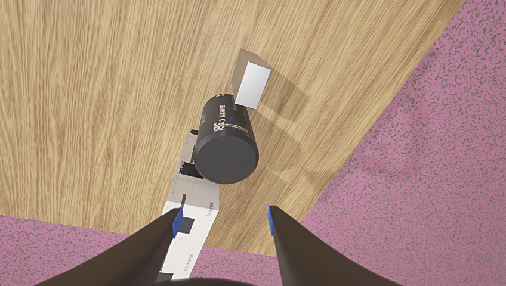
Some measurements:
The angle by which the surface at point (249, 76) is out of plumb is 90 degrees.
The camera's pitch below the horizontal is 59 degrees.
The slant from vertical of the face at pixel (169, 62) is 90 degrees.
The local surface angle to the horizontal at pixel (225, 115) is 90 degrees.
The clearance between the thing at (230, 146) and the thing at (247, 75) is 2 cm.
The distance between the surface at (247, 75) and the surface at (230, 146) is 7 cm.
